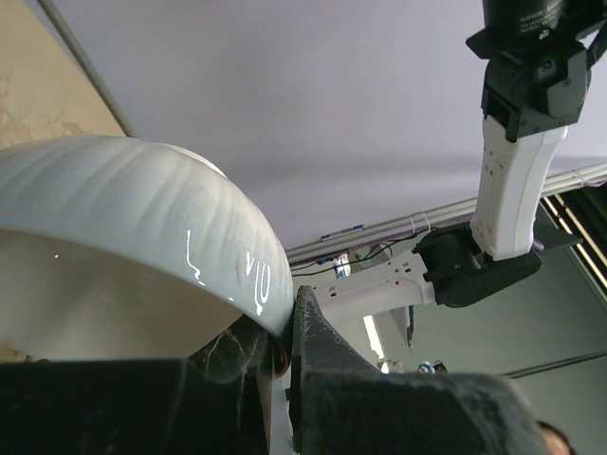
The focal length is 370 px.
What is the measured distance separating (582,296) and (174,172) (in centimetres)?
369.1

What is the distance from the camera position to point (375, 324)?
300.4 cm

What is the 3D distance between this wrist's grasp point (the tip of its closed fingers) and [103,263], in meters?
0.08

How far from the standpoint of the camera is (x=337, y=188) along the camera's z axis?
0.77m

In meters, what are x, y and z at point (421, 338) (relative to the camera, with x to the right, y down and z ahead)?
(0.901, 0.861, 2.925)

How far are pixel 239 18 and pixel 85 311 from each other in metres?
0.44

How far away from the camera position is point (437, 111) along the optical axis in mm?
648

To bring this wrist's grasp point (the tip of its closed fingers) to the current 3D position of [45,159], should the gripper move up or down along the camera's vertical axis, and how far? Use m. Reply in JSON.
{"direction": "up", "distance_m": 0.041}

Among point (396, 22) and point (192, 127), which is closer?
point (396, 22)

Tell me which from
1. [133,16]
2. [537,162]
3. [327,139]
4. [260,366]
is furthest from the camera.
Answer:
[327,139]

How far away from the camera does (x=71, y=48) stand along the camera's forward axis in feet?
1.43

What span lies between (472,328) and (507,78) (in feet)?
9.80

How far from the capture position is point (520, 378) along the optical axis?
2726 mm

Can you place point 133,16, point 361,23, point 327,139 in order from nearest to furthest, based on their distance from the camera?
point 133,16
point 361,23
point 327,139

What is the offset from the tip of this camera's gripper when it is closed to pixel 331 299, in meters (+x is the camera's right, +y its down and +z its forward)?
(0.039, 0.067, 0.350)

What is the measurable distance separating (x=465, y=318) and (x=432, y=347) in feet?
1.21

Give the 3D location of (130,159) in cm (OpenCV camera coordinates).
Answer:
(-4.5, -1.8, 9.2)

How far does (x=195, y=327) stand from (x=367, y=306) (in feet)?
1.21

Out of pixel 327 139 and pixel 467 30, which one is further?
pixel 327 139

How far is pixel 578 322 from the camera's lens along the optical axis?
286.8cm

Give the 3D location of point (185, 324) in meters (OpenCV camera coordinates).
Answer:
(-0.053, 0.040, 0.158)

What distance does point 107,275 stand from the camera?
15.5 centimetres

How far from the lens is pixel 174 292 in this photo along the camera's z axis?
15.6cm

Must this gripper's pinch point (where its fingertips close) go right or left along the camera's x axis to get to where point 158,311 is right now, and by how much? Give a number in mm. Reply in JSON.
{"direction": "left", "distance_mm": 57}

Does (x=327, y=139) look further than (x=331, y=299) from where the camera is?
Yes

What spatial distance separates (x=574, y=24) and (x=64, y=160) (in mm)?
353

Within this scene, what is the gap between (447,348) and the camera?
2.88 m
